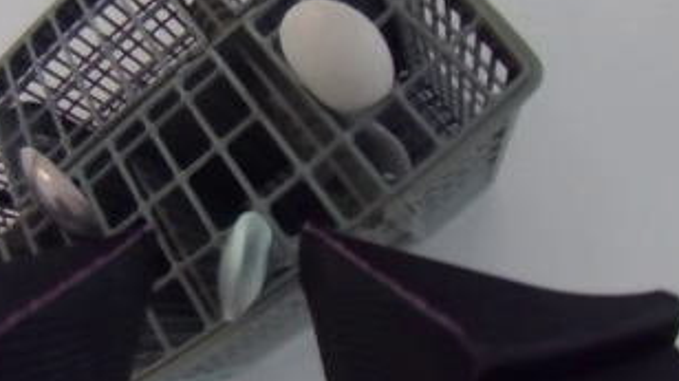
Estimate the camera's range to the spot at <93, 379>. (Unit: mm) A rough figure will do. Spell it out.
seventy-one millimetres

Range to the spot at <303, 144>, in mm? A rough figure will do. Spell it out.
one hundred thirty-one millimetres

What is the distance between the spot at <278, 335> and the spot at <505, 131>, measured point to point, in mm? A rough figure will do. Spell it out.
one hundred twenty-two millimetres

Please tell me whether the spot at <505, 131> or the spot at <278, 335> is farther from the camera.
the spot at <278, 335>

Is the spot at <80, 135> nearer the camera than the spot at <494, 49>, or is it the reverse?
the spot at <494, 49>

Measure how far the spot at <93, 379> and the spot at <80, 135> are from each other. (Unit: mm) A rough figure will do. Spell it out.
one hundred two millimetres

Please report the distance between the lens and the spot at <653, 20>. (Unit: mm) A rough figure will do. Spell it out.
two hundred twenty-five millimetres

